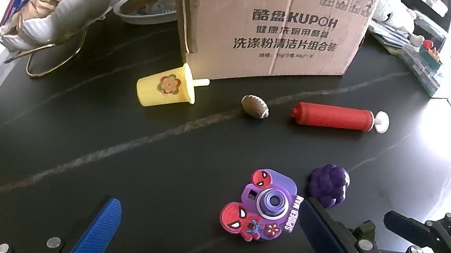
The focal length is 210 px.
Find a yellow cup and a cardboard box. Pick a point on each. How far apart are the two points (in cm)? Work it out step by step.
Yellow cup: at (174, 85), depth ≈ 20.1 cm
Cardboard box: at (259, 9), depth ≈ 17.0 cm
Difference across the image ≈ 10.7 cm
Depth difference = 20.1 - 17.0 = 3.1 cm
Straight-line distance = sqrt(difference across the image^2 + depth difference^2) = sqrt(10.7^2 + 3.1^2) = 11.1 cm
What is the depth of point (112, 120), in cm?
21.8
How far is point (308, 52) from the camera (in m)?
0.222
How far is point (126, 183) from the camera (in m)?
0.178
